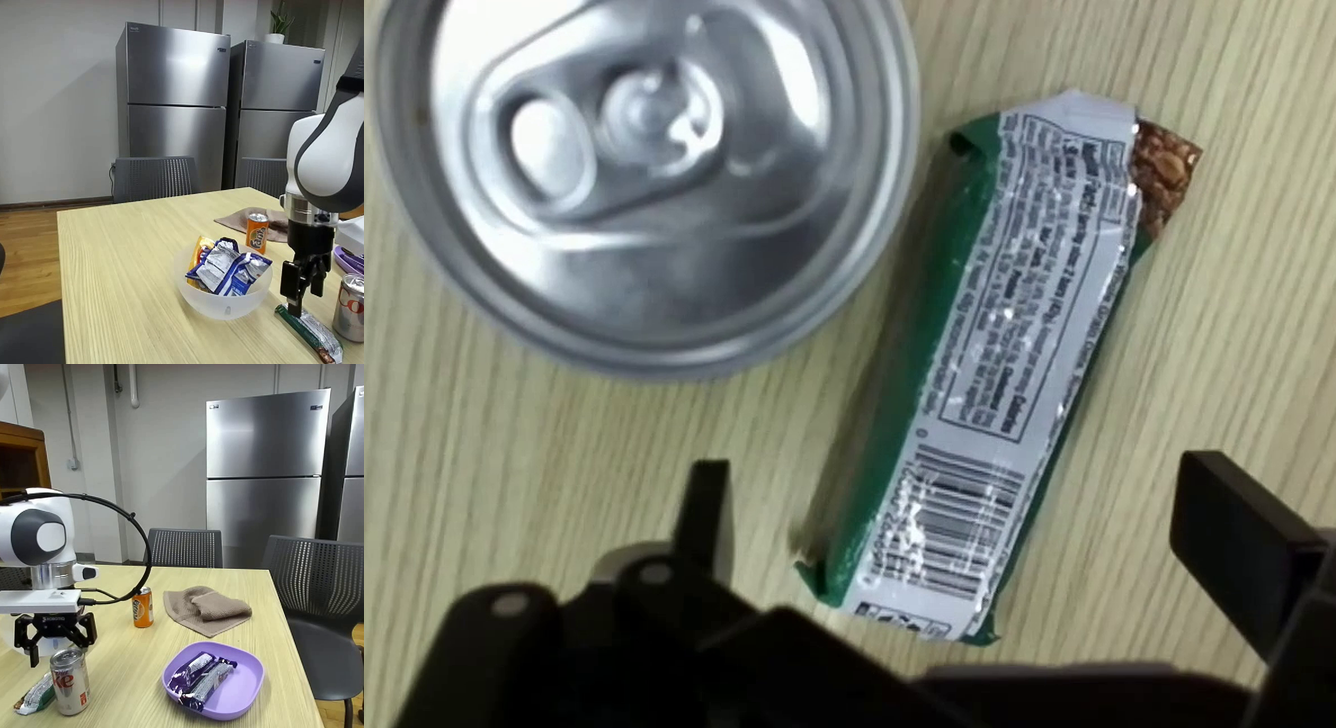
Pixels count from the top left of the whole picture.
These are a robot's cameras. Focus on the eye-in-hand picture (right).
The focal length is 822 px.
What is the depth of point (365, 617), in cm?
20.3
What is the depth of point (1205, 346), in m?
0.198
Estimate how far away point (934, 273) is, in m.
0.177
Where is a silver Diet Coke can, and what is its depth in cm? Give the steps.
Position in the image: (658, 271)
Opposite edges: (395, 190), (906, 190)
Apparent size = 906 - 395 = 511 px
True size ≈ 5.2 cm
Distance from the camera = focal length × true size / apparent size = 822 × 5.2 / 511 = 8.4 cm
